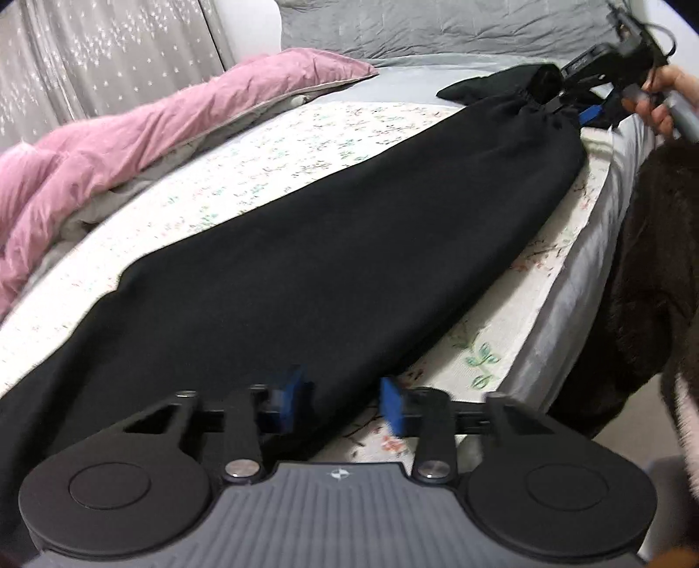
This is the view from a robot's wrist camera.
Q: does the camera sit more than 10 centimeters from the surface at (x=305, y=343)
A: Yes.
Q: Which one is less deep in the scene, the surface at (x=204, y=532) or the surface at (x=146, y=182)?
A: The surface at (x=204, y=532).
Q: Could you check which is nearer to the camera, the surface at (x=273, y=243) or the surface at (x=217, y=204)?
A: The surface at (x=273, y=243).
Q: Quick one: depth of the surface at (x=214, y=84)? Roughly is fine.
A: 74 centimeters.
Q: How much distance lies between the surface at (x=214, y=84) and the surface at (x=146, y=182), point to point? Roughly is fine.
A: 37 centimeters.
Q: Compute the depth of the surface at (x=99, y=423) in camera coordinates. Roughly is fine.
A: 17 centimeters.
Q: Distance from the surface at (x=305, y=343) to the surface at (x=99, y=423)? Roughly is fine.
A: 16 centimeters.
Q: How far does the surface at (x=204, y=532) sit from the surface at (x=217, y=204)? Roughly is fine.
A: 43 centimeters.
